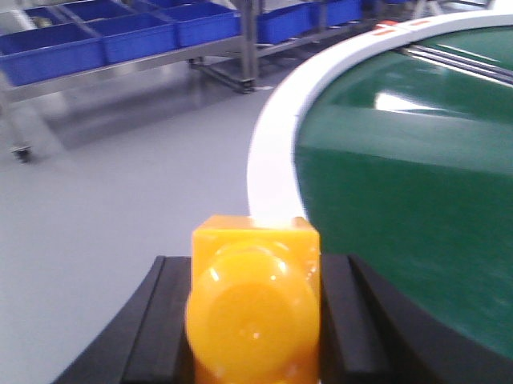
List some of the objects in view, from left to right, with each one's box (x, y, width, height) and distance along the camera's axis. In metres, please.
- blue plastic bin: [0, 24, 105, 62], 1.919 m
- blue plastic bin: [87, 14, 91, 49], 2.184 m
- blue plastic bin: [160, 2, 80, 45], 2.397 m
- blue plastic bin: [257, 3, 56, 41], 2.882 m

